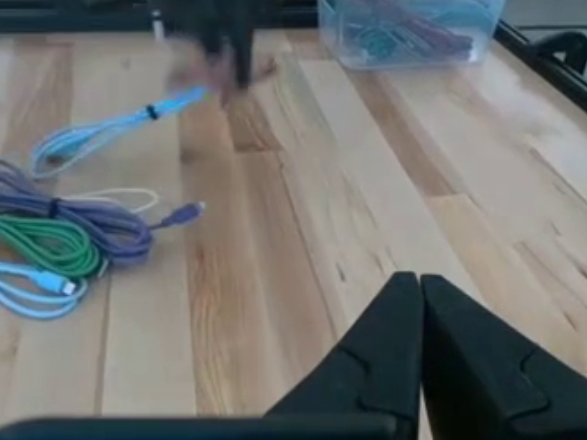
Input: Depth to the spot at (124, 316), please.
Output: Approximately 0.341 metres.
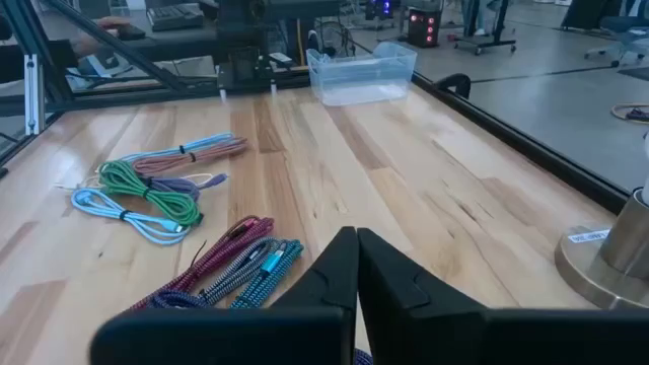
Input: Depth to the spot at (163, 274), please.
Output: Approximately 0.295 metres.
